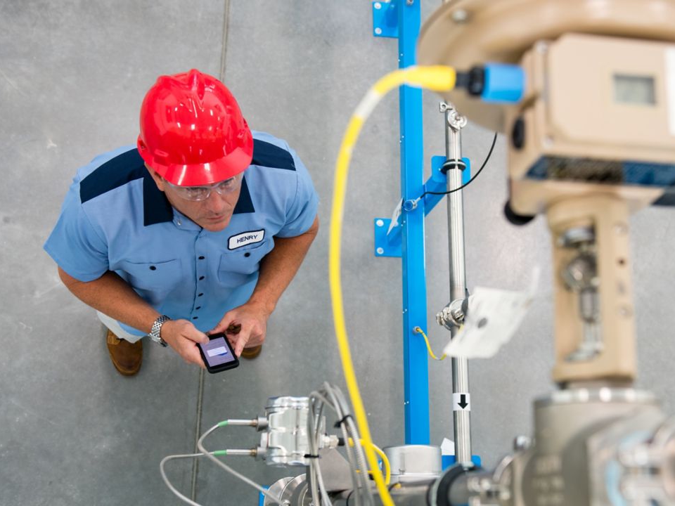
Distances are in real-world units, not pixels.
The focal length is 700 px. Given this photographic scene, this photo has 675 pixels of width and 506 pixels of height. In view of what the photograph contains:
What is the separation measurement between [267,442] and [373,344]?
105 centimetres

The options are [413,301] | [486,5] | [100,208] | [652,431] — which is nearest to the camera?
[652,431]

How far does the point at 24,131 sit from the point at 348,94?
1.06 metres

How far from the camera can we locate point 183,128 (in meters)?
1.38

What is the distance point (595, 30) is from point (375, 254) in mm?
1695

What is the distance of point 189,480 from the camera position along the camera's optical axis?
2042 millimetres

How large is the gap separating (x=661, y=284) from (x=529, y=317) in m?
0.48

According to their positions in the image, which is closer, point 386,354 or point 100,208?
point 100,208

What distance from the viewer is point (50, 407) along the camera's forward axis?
2081mm

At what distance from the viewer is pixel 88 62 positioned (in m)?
2.37

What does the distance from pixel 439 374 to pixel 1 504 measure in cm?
131

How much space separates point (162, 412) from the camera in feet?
6.96

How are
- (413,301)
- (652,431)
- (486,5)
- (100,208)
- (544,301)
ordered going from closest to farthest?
(652,431), (486,5), (100,208), (413,301), (544,301)

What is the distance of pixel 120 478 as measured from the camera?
203 centimetres

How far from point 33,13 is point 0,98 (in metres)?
0.33

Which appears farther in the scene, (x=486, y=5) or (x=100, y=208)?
(x=100, y=208)

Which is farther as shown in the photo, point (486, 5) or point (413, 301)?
point (413, 301)

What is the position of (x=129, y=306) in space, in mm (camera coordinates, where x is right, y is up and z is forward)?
(-497, -128, 1692)

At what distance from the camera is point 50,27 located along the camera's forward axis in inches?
93.9

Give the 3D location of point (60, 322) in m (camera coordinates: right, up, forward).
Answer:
(-0.84, -0.21, 2.15)

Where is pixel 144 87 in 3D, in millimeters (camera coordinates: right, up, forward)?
(-641, 551, 2358)

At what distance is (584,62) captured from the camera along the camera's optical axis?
1.95 ft

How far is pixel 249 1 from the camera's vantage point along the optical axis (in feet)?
8.21
